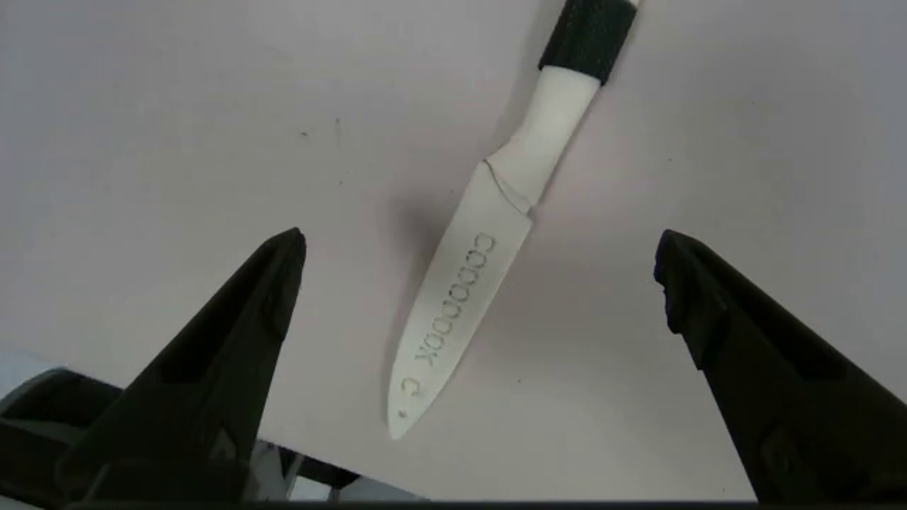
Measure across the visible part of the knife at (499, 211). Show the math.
Physical span ≈ 2.5 cm
Edge pixels: (464, 193), (531, 227)
Span in pixels = √((531 − 464)² + (227 − 193)²) = 75 px
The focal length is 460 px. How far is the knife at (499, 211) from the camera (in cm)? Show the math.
Distance from the camera = focal length × physical span ÷ span in pixels = 460 × 2.5 ÷ 75 = 15.3 cm
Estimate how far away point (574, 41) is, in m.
0.134
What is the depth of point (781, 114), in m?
0.147
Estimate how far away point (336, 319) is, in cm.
17.3
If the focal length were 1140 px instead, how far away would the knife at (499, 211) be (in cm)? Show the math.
Distance from the camera = focal length × physical span ÷ span in pixels = 1140 × 2.5 ÷ 75 = 38.0 cm
